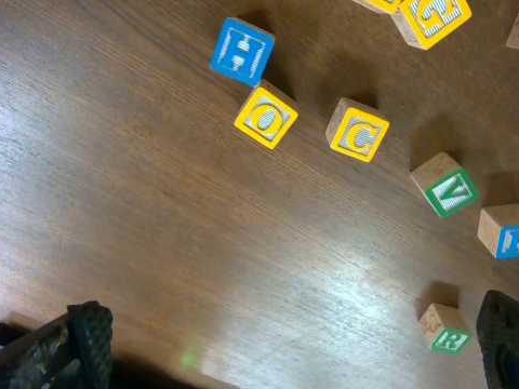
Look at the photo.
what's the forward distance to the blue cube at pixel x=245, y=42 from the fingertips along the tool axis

14.8 cm

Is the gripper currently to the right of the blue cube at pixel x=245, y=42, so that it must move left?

yes

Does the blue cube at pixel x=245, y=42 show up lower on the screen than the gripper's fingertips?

no

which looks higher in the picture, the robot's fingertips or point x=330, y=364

the robot's fingertips

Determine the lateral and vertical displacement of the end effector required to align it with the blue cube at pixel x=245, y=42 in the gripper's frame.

2.1 cm left, then 6.3 cm up

